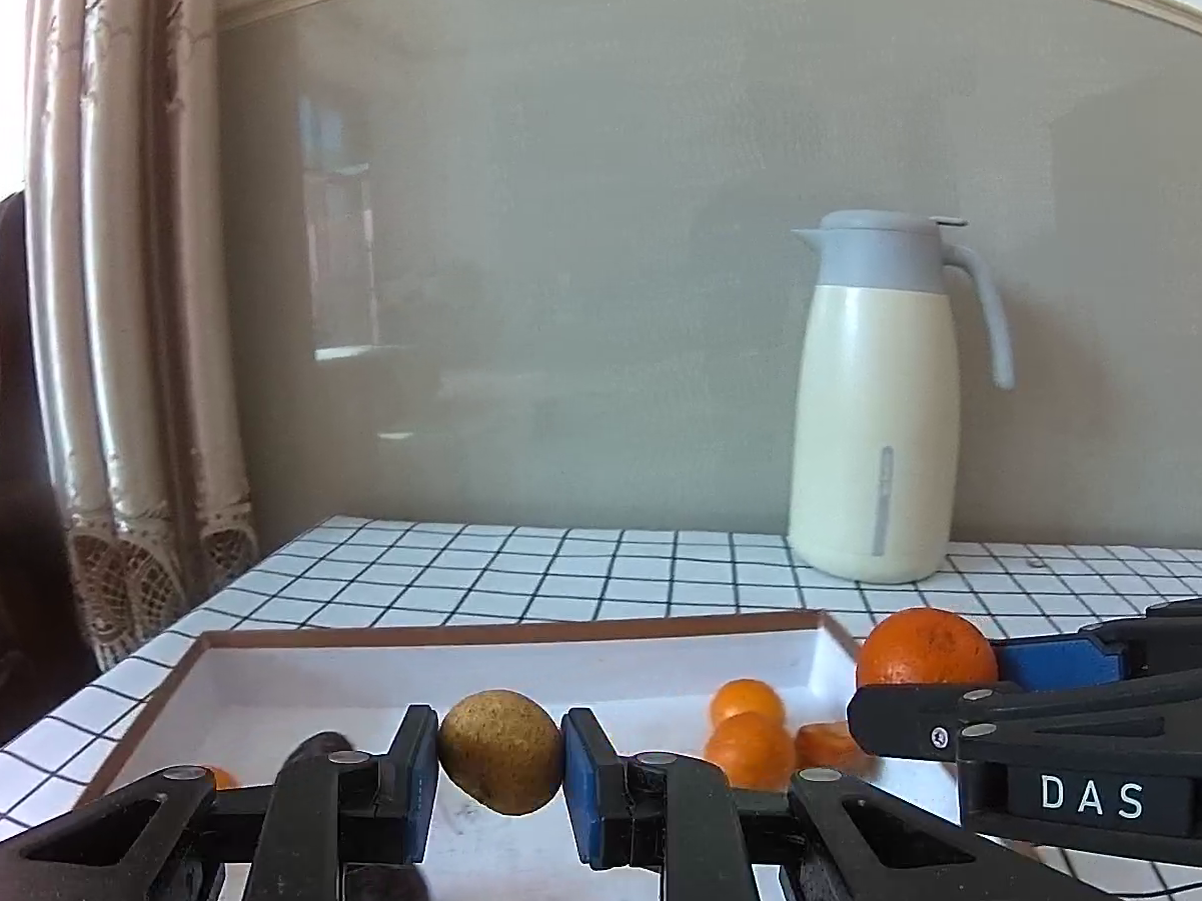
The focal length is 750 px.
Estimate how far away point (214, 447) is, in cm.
68.1
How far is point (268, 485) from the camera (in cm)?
76.9
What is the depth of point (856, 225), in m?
0.454
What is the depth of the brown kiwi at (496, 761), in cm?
14.3
